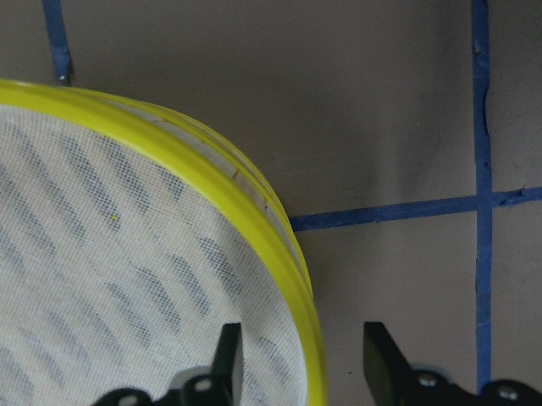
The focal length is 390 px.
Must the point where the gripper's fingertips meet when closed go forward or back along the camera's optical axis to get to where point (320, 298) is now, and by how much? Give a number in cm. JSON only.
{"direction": "forward", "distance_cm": 9.5}

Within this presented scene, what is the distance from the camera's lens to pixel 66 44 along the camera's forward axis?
0.717 ft

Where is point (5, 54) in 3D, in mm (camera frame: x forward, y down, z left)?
(219, -84, 149)

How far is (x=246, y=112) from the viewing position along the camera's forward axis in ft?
0.754

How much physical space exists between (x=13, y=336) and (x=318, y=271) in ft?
0.537

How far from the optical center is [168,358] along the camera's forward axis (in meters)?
0.162

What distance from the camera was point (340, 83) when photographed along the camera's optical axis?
0.228m

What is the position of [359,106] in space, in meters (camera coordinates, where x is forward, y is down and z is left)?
(0.231, -0.058, -0.051)

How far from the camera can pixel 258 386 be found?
164 mm

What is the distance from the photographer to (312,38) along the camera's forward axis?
0.223 metres

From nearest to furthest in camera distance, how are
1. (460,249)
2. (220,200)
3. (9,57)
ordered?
1. (220,200)
2. (9,57)
3. (460,249)

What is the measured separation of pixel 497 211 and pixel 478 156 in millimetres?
37

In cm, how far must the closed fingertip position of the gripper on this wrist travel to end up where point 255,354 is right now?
1.9

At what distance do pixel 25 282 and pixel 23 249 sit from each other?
0.046ft

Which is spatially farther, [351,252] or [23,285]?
[351,252]

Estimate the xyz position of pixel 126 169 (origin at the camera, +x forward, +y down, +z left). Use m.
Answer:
(0.137, -0.012, 0.051)

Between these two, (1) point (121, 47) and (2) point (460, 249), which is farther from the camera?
(2) point (460, 249)

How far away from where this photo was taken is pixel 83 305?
0.513ft

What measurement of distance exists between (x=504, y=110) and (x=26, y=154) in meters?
0.248

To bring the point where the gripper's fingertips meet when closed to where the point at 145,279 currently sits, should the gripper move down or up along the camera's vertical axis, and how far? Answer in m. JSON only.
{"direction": "up", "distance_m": 0.028}

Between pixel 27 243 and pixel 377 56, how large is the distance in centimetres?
19.9

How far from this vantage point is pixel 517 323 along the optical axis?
0.867ft

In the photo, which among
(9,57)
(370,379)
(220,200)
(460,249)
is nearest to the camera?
(220,200)

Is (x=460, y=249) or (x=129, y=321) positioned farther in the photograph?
(x=460, y=249)

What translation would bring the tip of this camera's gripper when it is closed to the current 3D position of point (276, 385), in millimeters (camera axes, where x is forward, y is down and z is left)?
(1, 17, 10)

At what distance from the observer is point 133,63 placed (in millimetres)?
222

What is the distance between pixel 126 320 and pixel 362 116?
0.167 metres
